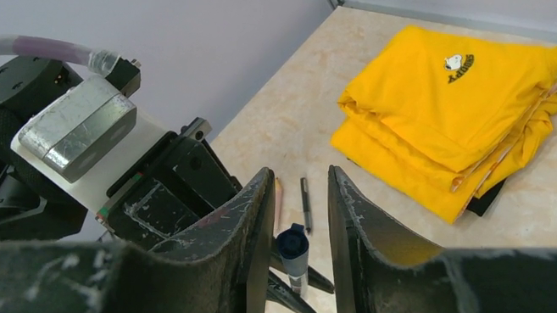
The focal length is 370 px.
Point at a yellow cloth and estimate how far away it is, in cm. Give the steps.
Position in the image: (449, 103)
Endpoints: (380, 53), (534, 152)
Apparent size = sqrt((534 - 380)**2 + (152 - 53)**2) = 183 px
True size ~ 27.7 cm
Distance = focal length * true size / apparent size = 370 * 27.7 / 183 = 56.0 cm
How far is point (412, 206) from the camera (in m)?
0.514
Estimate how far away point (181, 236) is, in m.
0.080
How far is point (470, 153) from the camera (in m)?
0.469
